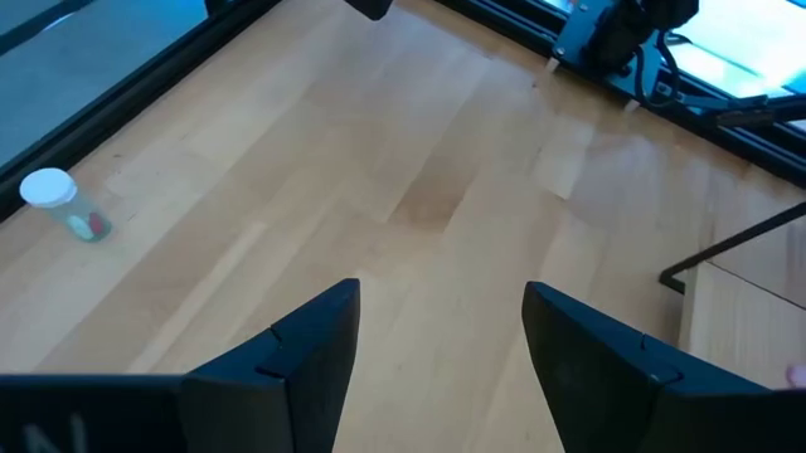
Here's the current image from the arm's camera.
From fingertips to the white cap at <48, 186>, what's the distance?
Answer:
28.5 cm
